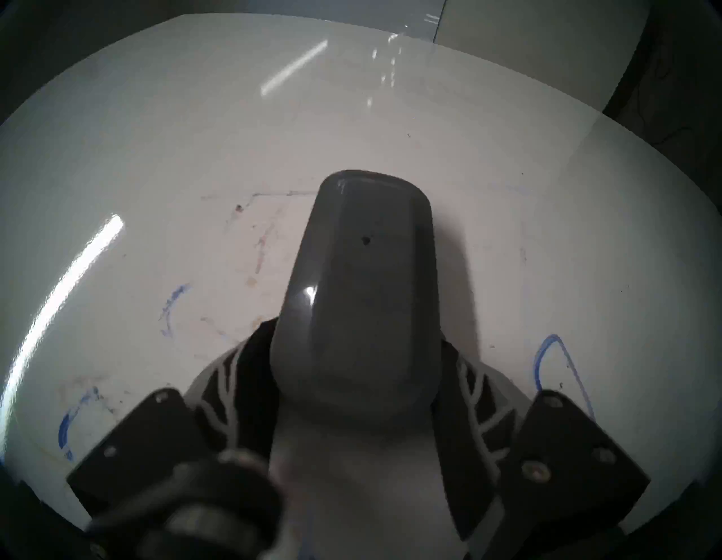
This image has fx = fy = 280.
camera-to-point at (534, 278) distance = 15.7 centimeters
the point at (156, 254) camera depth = 12.6 centimeters
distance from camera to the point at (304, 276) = 10.0 centimeters
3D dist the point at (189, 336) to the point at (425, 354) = 9.4 centimeters
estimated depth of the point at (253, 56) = 30.2 centimeters
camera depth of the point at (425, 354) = 9.1 centimeters
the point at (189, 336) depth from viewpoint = 10.7 centimeters
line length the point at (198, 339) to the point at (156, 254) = 5.4 centimeters
